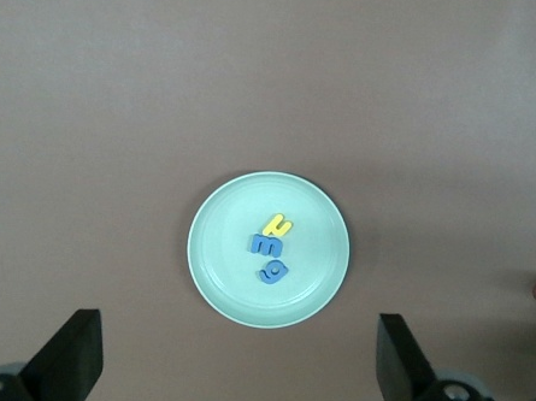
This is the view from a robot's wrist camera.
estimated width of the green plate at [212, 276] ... 201 millimeters
